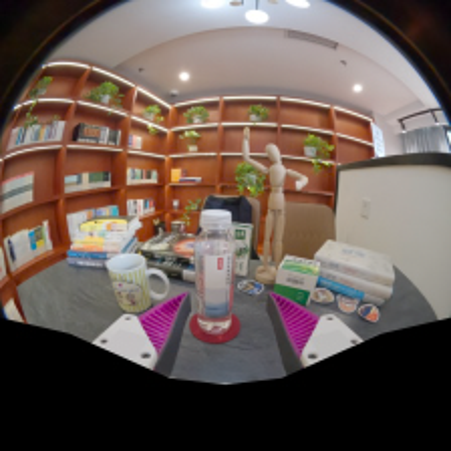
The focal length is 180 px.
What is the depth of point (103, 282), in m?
0.34
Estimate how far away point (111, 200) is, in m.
1.70
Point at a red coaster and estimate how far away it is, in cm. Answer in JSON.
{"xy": [234, 329], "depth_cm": 25.5}
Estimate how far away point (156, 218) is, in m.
2.62
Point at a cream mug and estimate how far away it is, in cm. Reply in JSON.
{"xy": [129, 272], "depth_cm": 25.1}
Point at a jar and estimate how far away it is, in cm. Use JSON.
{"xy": [214, 246], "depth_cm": 21.3}
